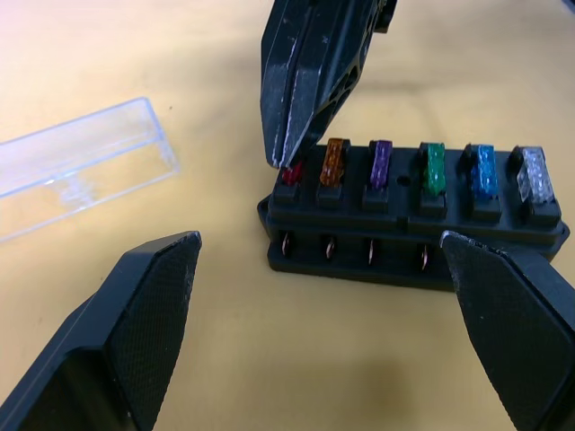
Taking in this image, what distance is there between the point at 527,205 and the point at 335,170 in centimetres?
6.3

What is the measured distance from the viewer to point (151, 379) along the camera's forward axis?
0.067 metres

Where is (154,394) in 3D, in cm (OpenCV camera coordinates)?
(-2.6, 3.6, 6.9)

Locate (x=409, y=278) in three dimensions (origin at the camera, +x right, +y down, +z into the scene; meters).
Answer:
(0.043, 0.023, 0.126)

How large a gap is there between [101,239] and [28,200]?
0.158 feet

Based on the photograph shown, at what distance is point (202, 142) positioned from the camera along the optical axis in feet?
0.596

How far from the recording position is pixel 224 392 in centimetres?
10.5

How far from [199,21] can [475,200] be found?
236mm

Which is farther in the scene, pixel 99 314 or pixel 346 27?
pixel 346 27

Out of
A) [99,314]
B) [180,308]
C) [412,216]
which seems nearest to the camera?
[99,314]

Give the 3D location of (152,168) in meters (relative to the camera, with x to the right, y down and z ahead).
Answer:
(-0.066, -0.023, 0.173)

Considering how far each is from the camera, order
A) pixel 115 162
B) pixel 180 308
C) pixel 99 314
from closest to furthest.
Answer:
pixel 99 314
pixel 180 308
pixel 115 162

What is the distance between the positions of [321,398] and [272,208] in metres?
0.063

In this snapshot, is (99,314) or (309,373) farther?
(309,373)

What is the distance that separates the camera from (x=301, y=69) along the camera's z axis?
0.102m

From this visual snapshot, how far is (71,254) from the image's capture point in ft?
0.478

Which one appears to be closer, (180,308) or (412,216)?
(180,308)

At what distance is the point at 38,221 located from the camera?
0.157 metres

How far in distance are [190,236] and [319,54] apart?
0.063 metres

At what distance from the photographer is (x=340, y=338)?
11.8cm

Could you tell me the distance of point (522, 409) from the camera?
67 mm

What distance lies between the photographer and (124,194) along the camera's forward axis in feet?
0.538
